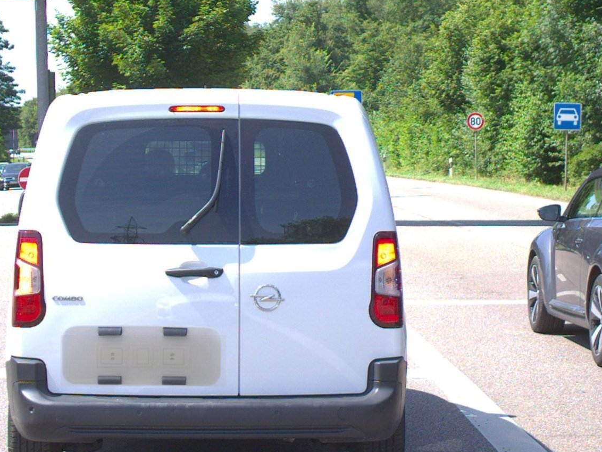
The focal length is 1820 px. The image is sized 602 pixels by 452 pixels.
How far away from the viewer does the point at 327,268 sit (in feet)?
25.4

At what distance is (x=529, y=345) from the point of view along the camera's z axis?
14.6 m

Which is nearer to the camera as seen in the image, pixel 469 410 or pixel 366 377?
pixel 366 377

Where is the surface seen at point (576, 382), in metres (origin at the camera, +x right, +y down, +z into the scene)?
(1.86, 1.05, 12.42)

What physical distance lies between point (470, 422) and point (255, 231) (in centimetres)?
320

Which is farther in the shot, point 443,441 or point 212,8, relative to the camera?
point 212,8

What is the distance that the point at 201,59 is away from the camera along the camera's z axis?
162 feet

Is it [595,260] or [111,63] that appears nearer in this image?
[595,260]

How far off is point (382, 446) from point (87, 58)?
43807mm

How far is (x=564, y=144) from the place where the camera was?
66.9 metres

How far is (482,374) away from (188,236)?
214 inches

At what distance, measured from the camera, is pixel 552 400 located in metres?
11.4

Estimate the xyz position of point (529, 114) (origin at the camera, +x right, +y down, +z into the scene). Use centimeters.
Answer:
(890, -430, 7133)

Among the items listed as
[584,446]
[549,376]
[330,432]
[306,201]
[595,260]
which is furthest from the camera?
[595,260]

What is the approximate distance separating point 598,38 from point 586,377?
4830cm

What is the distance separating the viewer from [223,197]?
366 inches

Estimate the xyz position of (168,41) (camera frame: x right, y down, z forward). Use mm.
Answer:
(-3590, -4946, 49124)

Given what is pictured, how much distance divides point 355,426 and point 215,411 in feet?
1.94

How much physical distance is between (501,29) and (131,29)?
28.6m

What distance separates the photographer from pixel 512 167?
76.3 metres

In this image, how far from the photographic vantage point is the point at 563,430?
403 inches

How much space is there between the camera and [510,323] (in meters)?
16.8

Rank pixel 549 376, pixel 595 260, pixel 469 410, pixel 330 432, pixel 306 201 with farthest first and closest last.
pixel 595 260 > pixel 549 376 > pixel 469 410 > pixel 306 201 > pixel 330 432
